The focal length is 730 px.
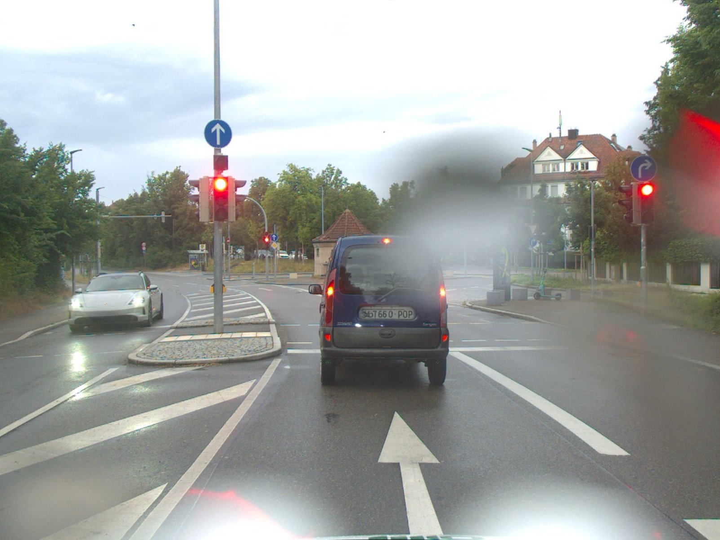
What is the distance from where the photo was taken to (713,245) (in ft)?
124

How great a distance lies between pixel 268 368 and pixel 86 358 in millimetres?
4168

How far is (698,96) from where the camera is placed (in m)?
16.0

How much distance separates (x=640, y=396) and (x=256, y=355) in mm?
5818

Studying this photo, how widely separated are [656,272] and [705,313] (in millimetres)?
27421

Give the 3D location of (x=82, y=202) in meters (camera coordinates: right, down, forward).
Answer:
(-15.36, -3.56, 40.86)

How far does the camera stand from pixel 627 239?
144ft

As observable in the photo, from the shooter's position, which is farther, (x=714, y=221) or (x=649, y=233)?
(x=649, y=233)

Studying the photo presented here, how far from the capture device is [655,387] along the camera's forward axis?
914 cm

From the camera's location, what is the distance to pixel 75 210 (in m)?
40.4

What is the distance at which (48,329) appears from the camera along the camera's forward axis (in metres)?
19.2

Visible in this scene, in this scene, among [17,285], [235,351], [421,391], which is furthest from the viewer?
[17,285]

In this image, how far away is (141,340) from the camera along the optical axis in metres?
15.6

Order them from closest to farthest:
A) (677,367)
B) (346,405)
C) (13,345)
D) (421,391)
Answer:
(346,405) < (421,391) < (677,367) < (13,345)

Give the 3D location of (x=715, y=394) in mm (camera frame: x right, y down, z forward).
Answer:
(4223, 1414, 8485)

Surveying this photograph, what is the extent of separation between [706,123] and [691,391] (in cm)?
998

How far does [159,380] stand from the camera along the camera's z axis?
984 centimetres

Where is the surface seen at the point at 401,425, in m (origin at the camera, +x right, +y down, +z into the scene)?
(0.49, 1.75, 8.60)

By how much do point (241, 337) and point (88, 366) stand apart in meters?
3.51

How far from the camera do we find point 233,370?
34.8ft

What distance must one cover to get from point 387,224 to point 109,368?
225 ft

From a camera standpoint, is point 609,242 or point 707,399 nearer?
point 707,399

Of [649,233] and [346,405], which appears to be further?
[649,233]
